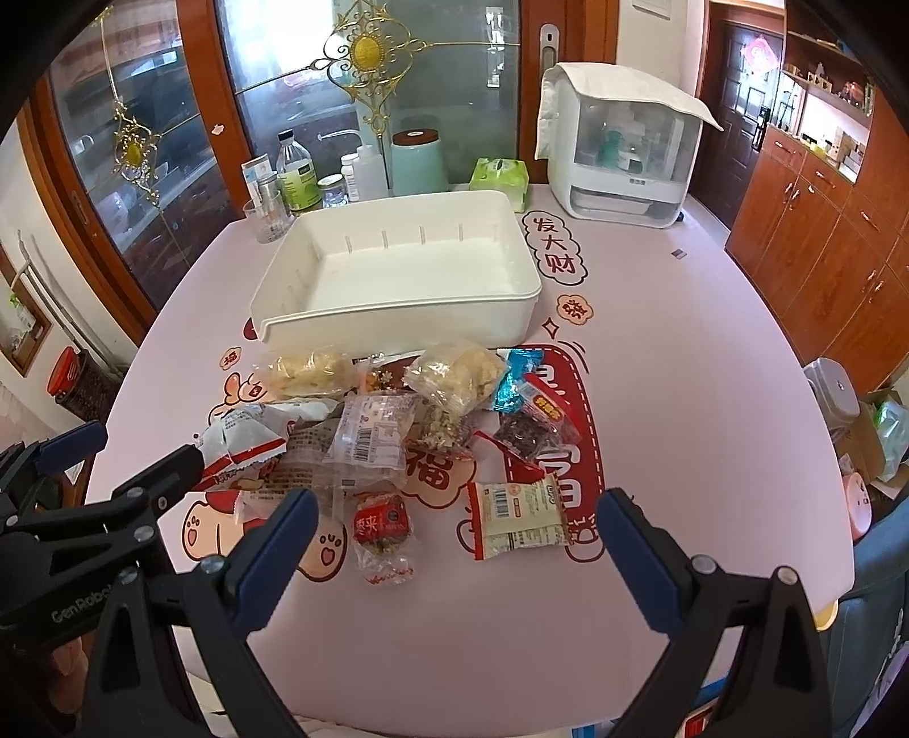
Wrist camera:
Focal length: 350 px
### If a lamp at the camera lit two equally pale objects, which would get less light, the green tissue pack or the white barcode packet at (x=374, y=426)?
the green tissue pack

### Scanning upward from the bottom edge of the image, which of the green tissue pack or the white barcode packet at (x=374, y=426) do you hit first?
the white barcode packet

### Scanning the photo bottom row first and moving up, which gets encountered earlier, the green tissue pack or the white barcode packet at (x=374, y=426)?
the white barcode packet

